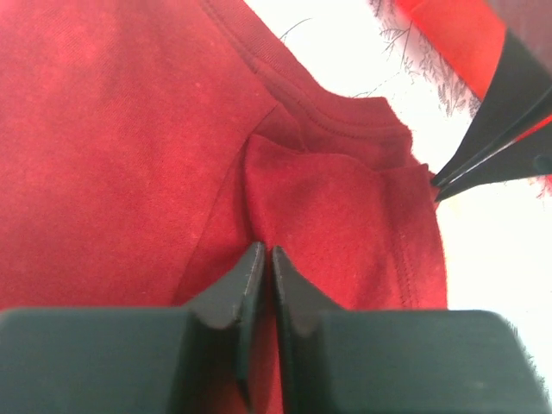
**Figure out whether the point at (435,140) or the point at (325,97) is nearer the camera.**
point at (325,97)

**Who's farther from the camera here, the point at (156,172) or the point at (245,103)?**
point at (245,103)

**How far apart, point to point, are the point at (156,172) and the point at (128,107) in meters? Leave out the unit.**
0.028

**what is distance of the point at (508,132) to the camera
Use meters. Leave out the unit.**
0.127

